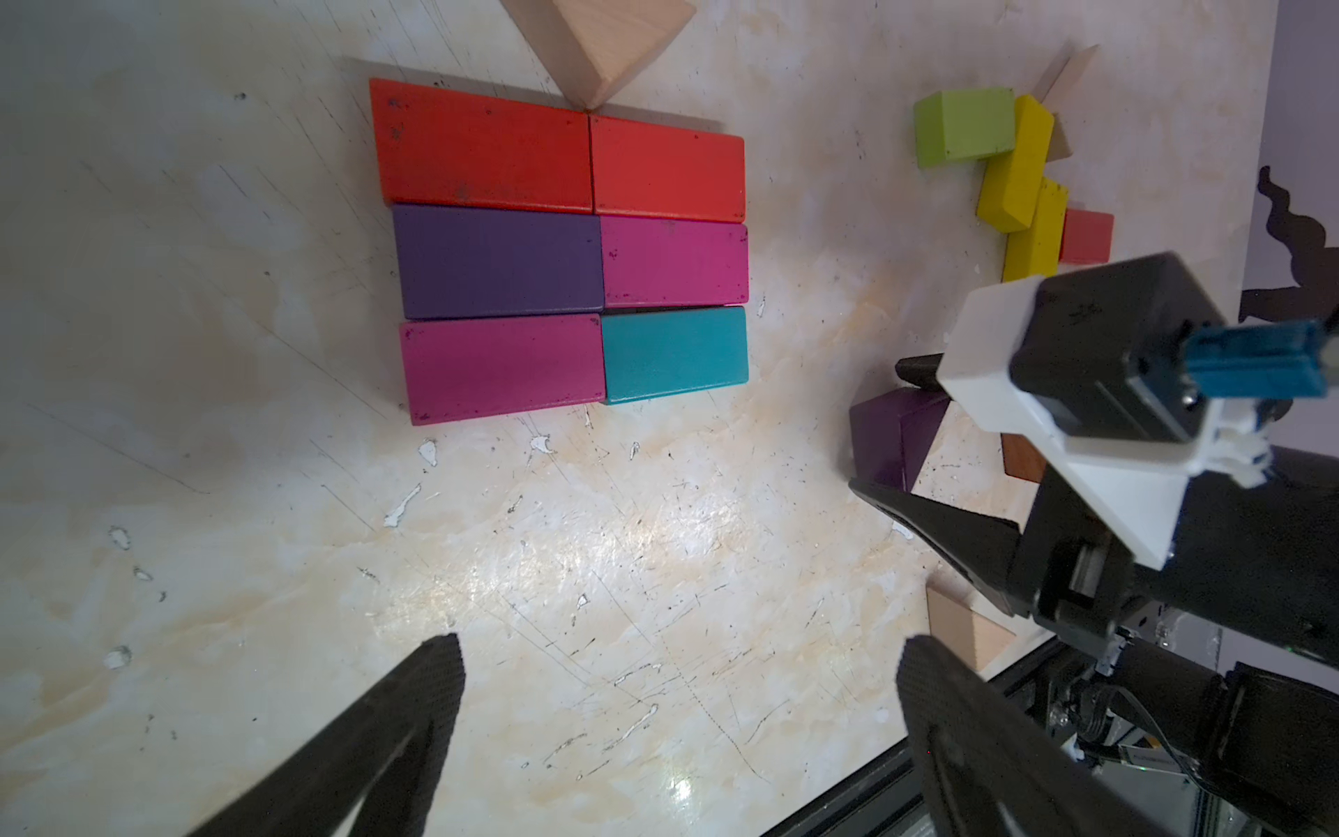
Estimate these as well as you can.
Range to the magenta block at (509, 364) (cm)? 14.8 centimetres, roughly.
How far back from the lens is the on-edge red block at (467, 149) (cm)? Around 13.6 centimetres.
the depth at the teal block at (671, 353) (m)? The teal block at (671, 353) sits about 0.173 metres away.
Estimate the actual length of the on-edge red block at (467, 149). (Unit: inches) Roughly 2.3 inches.
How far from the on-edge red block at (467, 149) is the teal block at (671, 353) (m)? It's about 0.087 metres.
